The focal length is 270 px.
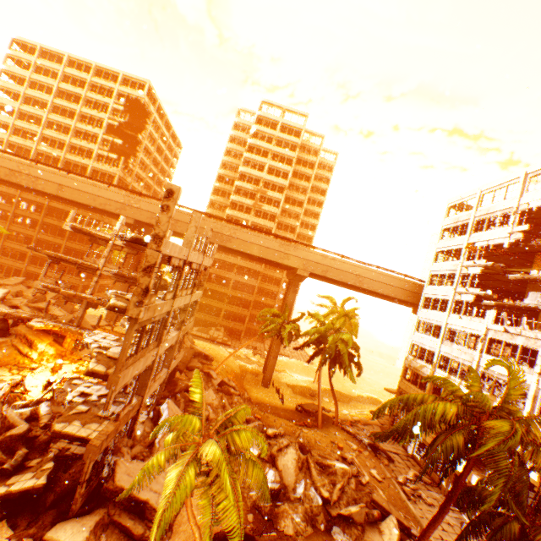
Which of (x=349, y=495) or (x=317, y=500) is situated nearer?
(x=317, y=500)

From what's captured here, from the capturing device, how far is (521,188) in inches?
976

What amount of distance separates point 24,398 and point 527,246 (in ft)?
143

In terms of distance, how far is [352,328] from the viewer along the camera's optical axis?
43469mm

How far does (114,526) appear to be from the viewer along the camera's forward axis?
11.8 metres

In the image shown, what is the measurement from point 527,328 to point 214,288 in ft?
146

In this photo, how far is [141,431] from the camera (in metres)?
17.6

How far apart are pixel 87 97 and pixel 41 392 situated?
5327 cm

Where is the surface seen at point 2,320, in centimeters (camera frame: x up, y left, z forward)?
(-431, 2293, 2319)

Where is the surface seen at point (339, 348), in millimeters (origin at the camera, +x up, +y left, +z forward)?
(-8807, -7760, 30469)

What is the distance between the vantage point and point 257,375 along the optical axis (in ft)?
134

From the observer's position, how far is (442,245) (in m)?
33.4

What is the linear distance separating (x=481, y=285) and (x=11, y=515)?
1790 inches

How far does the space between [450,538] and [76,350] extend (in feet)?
112

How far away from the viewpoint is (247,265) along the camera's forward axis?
174 feet

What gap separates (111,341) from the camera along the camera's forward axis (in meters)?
15.1

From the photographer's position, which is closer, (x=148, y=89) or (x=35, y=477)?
(x=35, y=477)

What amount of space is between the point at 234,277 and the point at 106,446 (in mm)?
40589

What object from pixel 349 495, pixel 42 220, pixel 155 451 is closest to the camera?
pixel 155 451

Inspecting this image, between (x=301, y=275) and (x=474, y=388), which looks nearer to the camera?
(x=474, y=388)

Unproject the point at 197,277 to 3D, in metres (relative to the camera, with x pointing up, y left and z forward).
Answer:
(-0.57, 5.83, 21.58)

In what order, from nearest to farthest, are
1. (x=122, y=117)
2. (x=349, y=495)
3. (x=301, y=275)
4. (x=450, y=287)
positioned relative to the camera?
(x=349, y=495) → (x=450, y=287) → (x=301, y=275) → (x=122, y=117)

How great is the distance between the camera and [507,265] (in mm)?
33656
